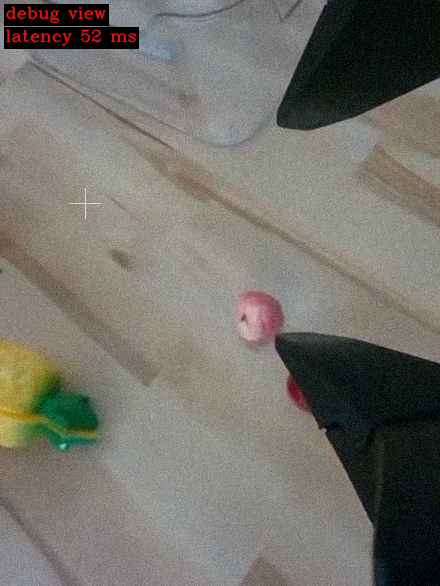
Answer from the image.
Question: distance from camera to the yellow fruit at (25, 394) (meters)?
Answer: 0.20 metres

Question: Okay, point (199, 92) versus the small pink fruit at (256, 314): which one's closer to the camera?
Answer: The small pink fruit at (256, 314)

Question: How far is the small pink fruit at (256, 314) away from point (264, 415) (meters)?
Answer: 0.05 metres

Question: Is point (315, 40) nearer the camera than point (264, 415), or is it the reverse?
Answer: Point (315, 40)

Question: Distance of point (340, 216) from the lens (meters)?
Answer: 0.24 metres

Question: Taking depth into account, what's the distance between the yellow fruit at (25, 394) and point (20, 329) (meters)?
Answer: 0.06 metres

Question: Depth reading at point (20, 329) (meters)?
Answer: 0.25 metres

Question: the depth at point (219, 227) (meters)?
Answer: 0.25 metres

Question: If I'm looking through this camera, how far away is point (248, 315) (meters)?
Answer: 0.21 metres

